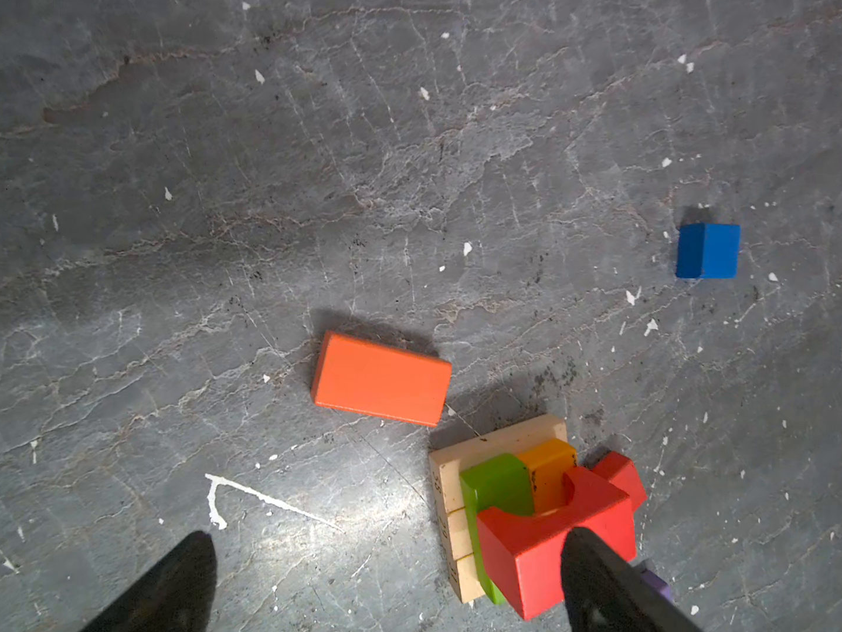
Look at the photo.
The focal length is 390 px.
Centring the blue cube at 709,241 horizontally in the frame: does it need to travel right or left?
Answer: left
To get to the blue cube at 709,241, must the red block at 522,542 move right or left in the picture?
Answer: right
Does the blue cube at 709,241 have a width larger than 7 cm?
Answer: no
